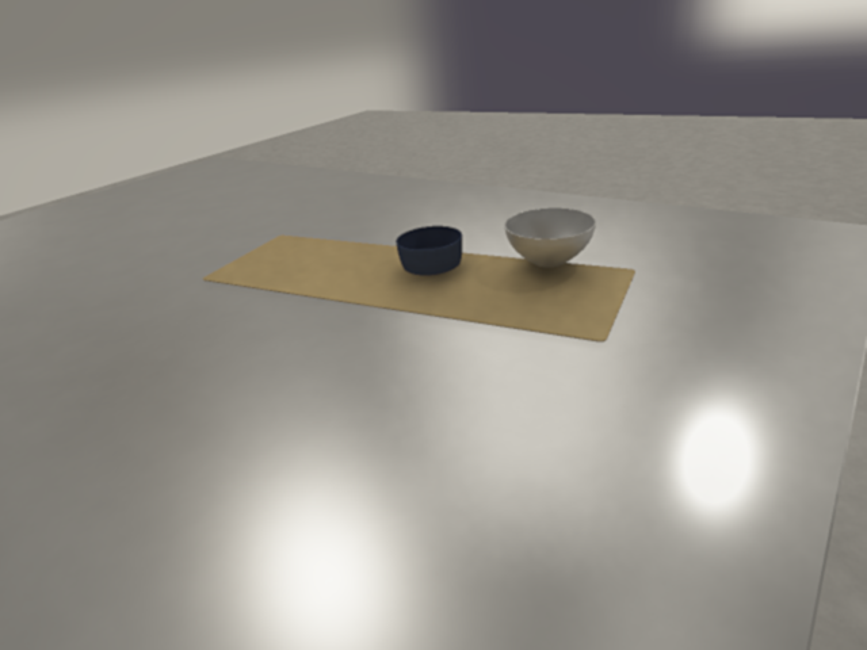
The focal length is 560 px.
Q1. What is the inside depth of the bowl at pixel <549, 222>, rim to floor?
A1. About 59 millimeters.

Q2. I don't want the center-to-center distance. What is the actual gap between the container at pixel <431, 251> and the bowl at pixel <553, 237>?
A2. About 67 millimeters.

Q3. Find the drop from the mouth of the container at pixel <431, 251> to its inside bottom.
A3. About 34 millimeters.

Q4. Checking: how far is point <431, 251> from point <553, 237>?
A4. About 202 millimeters.

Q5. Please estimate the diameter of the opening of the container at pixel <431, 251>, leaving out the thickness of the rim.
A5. About 99 millimeters.

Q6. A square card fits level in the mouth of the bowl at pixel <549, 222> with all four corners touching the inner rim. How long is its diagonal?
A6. About 128 millimeters.

